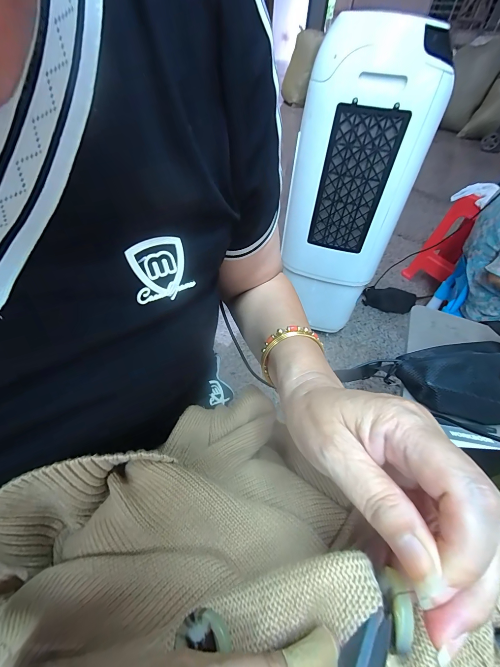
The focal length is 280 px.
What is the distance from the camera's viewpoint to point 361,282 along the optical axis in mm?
1046

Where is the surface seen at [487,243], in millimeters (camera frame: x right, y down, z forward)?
(781, -296, 921)

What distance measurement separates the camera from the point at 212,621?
125 mm

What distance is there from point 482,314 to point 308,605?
1221 millimetres

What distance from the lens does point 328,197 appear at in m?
0.854

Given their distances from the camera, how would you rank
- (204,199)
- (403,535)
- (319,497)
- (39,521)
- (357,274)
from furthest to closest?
(357,274) → (39,521) → (319,497) → (204,199) → (403,535)

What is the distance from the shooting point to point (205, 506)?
183mm

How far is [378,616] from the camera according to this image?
0.362 ft

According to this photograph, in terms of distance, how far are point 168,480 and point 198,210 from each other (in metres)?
0.181

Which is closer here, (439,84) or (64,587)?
(64,587)

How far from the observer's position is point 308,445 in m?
0.154

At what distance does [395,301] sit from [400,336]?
224 mm

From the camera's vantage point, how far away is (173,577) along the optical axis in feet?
0.510

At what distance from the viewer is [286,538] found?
0.175m

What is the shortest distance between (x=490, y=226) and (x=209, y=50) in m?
1.121

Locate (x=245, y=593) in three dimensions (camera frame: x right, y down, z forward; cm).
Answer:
(-0.2, 11.8, 12.7)

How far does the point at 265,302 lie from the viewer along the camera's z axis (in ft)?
0.957

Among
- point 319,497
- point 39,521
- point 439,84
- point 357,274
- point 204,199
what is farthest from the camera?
point 357,274

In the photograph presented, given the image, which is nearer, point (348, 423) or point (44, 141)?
point (44, 141)

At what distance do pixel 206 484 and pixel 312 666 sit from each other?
0.347 feet

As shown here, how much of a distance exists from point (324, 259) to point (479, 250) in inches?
20.43

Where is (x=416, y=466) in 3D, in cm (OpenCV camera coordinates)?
(7.0, 5.6, 11.7)

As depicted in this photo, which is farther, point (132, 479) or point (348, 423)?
point (132, 479)
